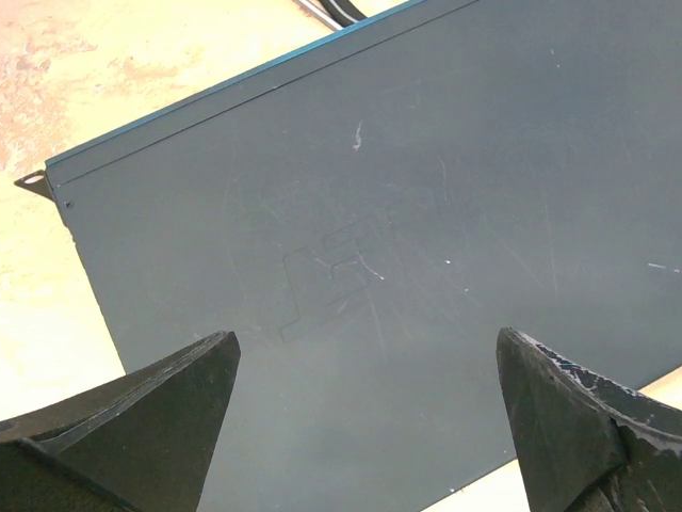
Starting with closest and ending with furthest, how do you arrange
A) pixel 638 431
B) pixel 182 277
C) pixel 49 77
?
1. pixel 638 431
2. pixel 182 277
3. pixel 49 77

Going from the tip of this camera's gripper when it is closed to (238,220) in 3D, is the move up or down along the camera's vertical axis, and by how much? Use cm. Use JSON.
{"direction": "up", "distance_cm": 4.8}

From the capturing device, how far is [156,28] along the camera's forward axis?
36.9 centimetres

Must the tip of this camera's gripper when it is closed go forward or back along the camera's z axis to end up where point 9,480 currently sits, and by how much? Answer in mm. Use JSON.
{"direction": "back", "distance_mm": 84}

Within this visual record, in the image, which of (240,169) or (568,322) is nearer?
(568,322)

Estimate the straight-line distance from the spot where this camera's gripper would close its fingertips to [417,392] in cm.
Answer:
13.1

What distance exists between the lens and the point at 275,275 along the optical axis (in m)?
0.284

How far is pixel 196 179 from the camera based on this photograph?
299mm

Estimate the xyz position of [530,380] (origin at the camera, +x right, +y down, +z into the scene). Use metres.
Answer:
(0.047, 0.031, 0.110)

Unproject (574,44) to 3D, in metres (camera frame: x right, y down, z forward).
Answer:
(0.157, -0.143, 0.292)

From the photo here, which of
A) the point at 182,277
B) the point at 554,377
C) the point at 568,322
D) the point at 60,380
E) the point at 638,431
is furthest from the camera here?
the point at 60,380

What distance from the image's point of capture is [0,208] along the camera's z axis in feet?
1.160

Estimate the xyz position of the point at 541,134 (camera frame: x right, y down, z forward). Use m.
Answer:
(0.130, -0.078, 0.284)

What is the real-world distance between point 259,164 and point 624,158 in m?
0.234

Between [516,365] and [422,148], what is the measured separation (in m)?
0.195

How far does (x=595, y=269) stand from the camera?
0.868 ft

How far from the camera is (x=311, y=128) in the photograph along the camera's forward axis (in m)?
0.299

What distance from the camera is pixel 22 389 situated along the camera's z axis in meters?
0.329

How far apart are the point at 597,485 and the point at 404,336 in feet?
0.643

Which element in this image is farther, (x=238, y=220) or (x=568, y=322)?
(x=238, y=220)

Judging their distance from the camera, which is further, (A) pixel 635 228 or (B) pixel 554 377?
(A) pixel 635 228

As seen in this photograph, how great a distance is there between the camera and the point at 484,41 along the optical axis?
299mm

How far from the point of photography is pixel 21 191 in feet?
1.164

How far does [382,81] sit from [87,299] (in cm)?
25.1

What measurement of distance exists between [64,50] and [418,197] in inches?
11.72

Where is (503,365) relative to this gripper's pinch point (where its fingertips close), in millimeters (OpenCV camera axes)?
(41, 7, -13)

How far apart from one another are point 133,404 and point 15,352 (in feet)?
1.000
